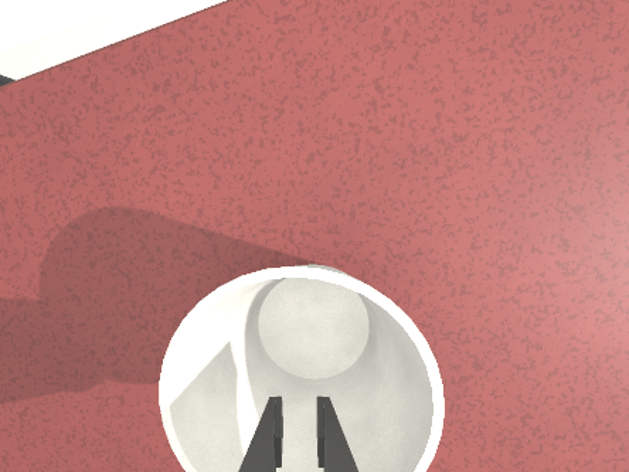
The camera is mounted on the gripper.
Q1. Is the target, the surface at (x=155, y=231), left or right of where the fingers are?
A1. I'd say left.

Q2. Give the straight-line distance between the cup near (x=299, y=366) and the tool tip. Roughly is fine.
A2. Distance is 7 cm.

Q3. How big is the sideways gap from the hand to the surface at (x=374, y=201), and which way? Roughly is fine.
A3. Just about 3 cm to the right.

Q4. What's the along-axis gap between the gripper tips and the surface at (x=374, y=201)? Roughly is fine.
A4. Approximately 9 cm.

